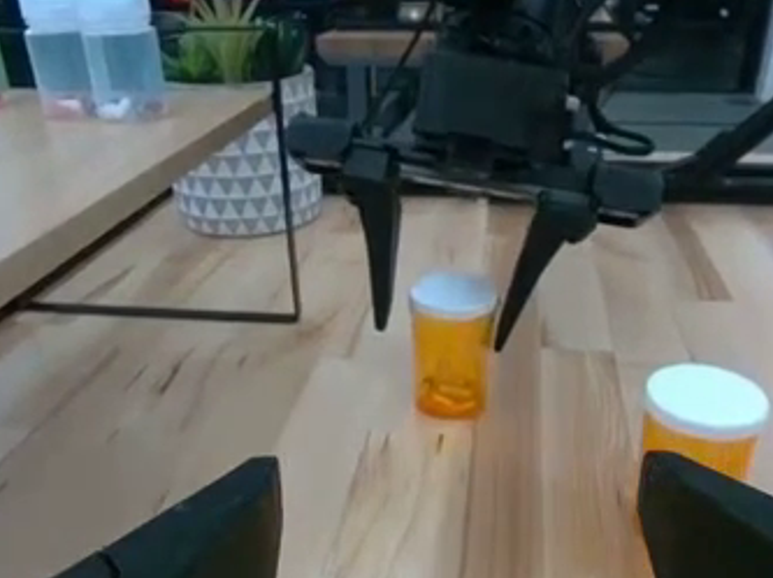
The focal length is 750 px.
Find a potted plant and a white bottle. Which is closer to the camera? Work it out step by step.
Potted plant: at (221, 49), depth ≈ 59.0 cm
White bottle: at (121, 45), depth ≈ 34.9 cm
Compare the depths: 34.9 < 59.0
Closer: white bottle
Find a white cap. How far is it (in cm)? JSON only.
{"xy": [704, 400], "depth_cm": 28.3}
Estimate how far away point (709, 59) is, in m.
3.511
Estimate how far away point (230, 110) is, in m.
0.382
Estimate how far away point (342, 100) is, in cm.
218.9
